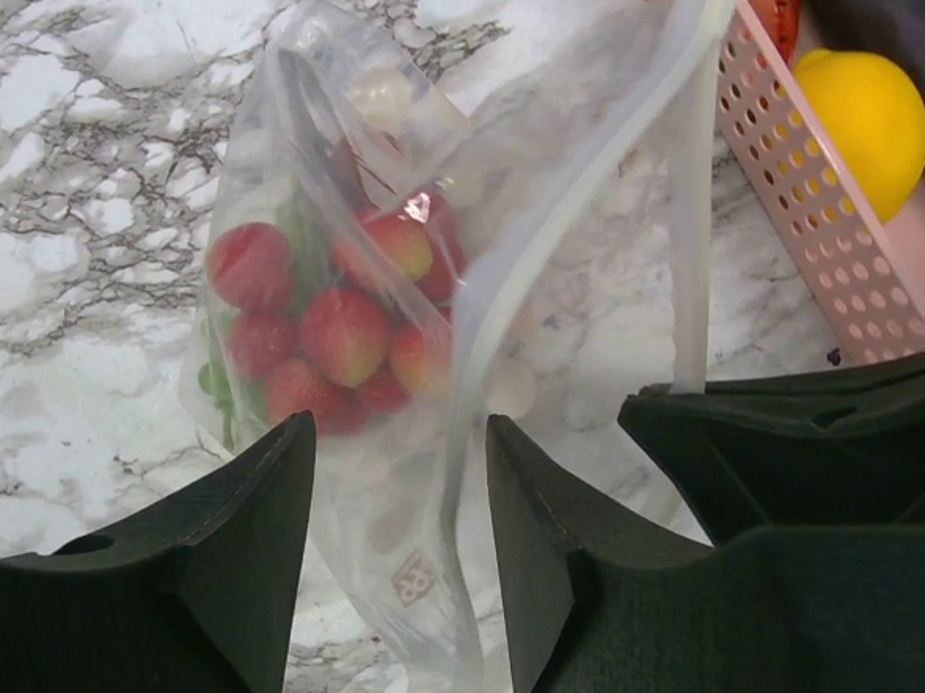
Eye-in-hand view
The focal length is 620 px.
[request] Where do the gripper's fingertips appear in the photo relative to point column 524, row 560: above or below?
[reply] above
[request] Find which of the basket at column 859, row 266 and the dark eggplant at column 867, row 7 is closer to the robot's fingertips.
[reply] the basket
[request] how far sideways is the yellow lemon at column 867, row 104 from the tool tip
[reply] 20.4 cm right
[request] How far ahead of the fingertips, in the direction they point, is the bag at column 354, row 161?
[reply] 21.7 cm
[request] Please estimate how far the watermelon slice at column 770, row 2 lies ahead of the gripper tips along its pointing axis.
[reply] 26.0 cm
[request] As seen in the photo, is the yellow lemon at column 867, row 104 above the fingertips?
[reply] yes
